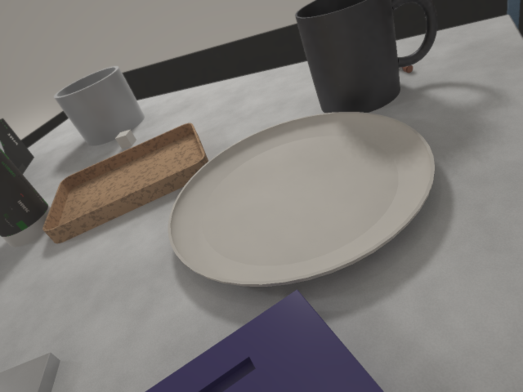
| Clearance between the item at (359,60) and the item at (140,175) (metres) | 0.13 |
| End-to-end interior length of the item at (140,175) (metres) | 0.17 |
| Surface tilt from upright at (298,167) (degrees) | 90 |
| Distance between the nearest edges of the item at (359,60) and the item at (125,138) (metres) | 0.27 |
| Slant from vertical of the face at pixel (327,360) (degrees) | 90 |
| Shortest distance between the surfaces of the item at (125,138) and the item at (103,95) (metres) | 0.04 |
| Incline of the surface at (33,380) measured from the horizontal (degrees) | 0 |
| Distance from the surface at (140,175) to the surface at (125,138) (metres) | 0.11 |
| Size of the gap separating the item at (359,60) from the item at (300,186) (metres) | 0.02 |
